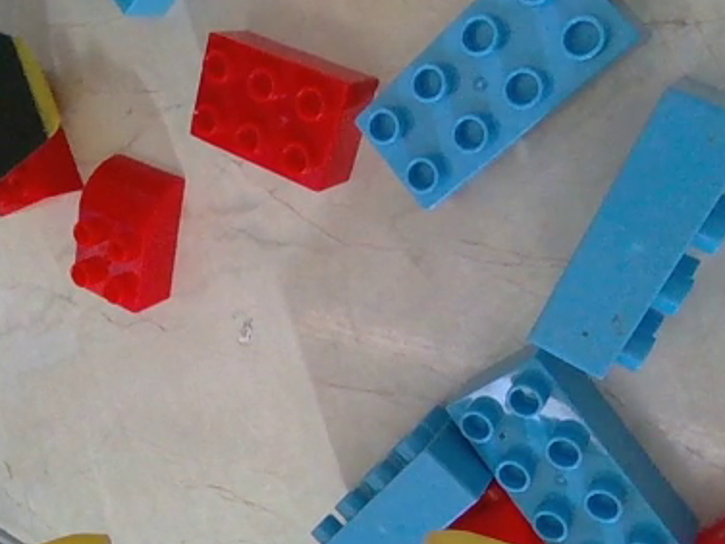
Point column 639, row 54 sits 190 mm from the camera.
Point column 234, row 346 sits 270 mm from the camera.
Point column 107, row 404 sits 310 mm from the camera.
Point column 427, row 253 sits 227 mm from the camera.
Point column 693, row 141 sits 161 mm from the camera.
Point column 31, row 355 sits 325 mm from the camera.
